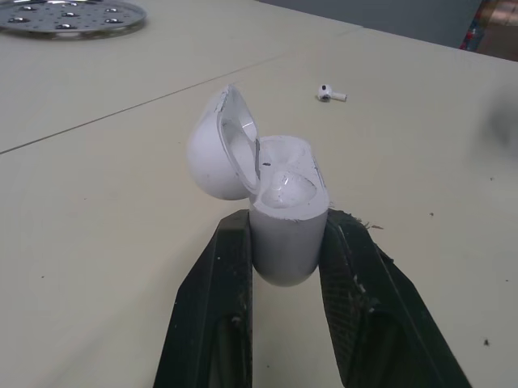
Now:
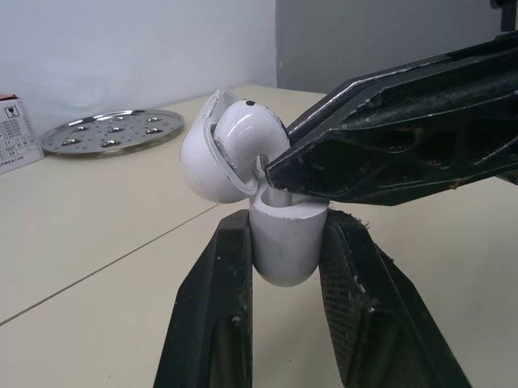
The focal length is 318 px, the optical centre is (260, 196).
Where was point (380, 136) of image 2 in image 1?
moved
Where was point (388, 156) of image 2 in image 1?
moved
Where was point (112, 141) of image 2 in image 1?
[66, 25]
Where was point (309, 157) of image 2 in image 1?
moved
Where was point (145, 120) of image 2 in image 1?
[103, 9]
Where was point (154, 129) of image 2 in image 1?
[114, 20]
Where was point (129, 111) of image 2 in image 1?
[84, 0]
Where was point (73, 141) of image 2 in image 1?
[21, 19]
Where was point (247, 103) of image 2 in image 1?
moved
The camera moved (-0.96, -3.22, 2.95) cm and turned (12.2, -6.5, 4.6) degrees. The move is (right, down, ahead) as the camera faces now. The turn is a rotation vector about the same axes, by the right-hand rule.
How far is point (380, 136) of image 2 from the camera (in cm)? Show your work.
Same point in image 1: it moved, so can't triangulate
Depth ≈ 6.5 cm
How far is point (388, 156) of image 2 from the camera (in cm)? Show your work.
Same point in image 1: it moved, so can't triangulate
Depth ≈ 6.7 cm
